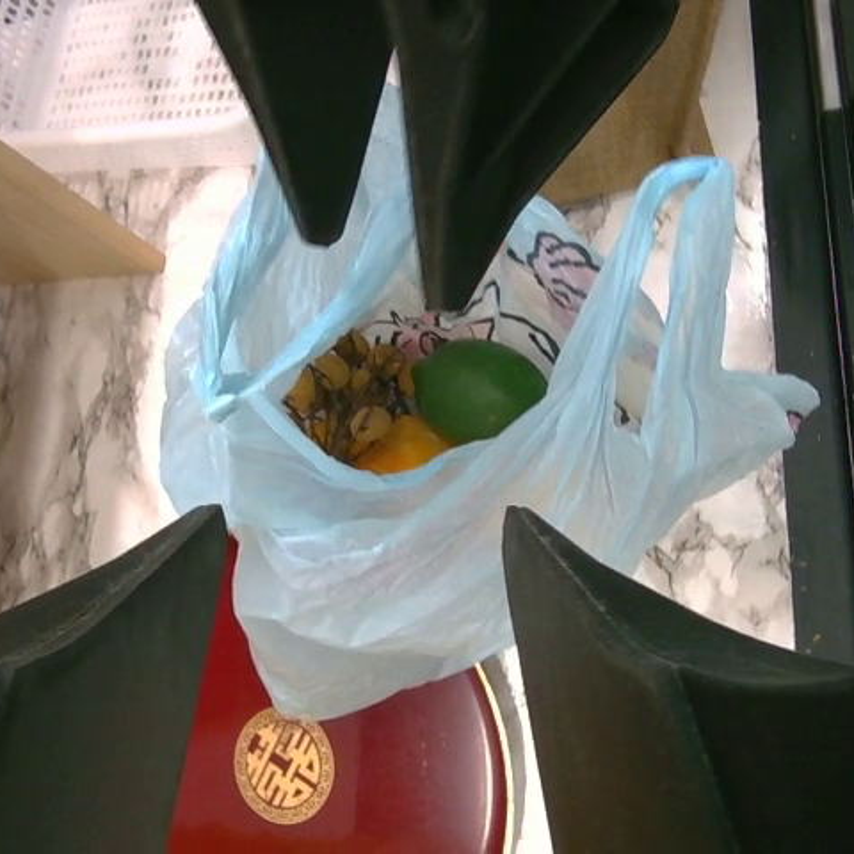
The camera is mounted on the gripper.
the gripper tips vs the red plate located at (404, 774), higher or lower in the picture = Higher.
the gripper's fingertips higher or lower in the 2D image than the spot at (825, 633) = Higher.
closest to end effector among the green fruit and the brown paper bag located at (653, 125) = The green fruit.
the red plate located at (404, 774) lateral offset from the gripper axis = 1.5 centimetres right.
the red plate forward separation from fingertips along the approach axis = 3.1 centimetres.
